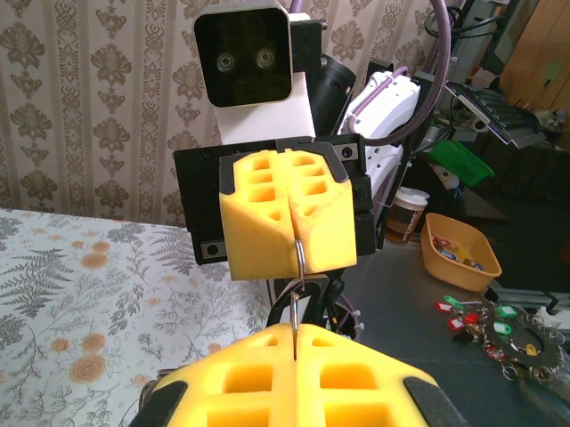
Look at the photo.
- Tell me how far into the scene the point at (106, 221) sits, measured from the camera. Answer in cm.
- About 70.4 centimetres.
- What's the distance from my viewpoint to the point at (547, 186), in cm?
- About 364.3 centimetres.
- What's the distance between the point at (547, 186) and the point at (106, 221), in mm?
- About 4299 millimetres.
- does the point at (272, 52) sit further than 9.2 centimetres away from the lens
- Yes.
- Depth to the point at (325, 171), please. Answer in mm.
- About 138 millimetres.
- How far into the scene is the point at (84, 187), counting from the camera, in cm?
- About 73.3 centimetres.
